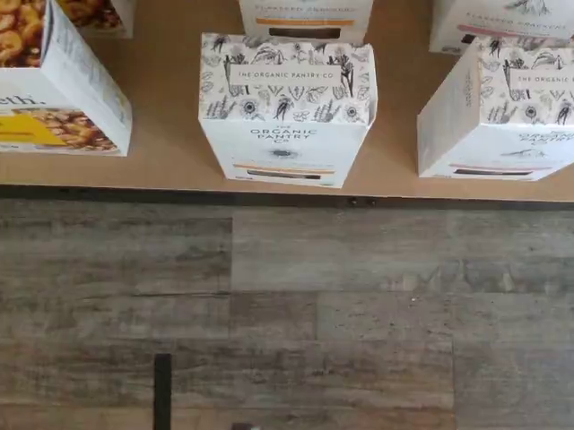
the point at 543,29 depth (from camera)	0.50 m.
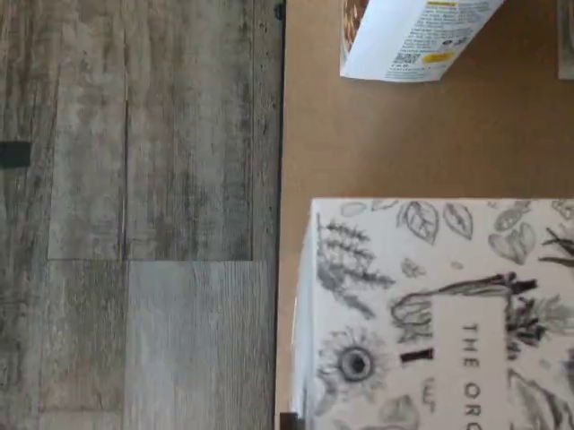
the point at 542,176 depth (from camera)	0.31 m.
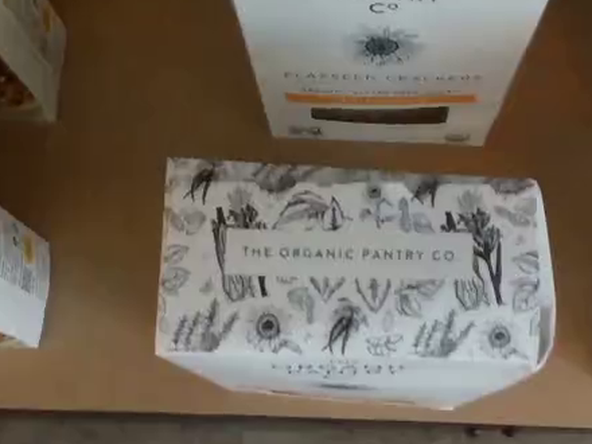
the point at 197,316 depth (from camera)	0.25 m.
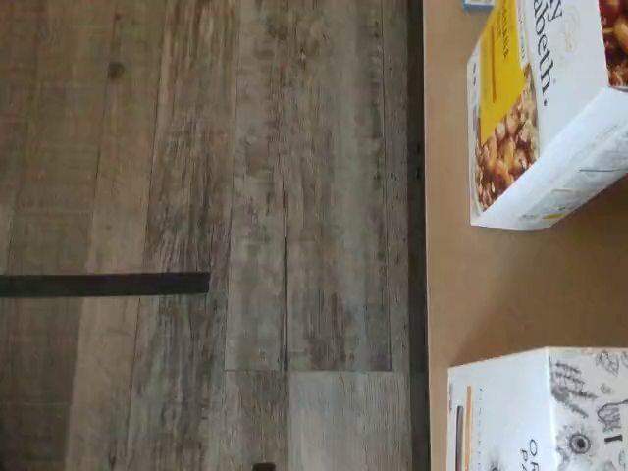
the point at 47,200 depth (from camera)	0.51 m.
